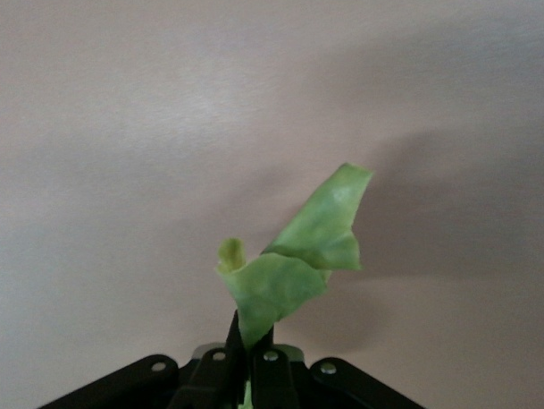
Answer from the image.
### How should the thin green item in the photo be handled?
Hold it gently with light pressure so that it does not tear or bruise.

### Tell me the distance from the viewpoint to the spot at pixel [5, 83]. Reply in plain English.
Approximately 21.0 cm.

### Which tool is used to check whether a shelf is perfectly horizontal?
A spirit level

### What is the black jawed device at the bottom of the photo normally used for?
It is used for gripping and holding objects.

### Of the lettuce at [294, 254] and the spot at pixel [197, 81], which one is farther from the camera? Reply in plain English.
I'd go with the spot at pixel [197, 81].

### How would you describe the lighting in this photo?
The lighting is soft and rather dim, with blurry shadows on the pale surface.

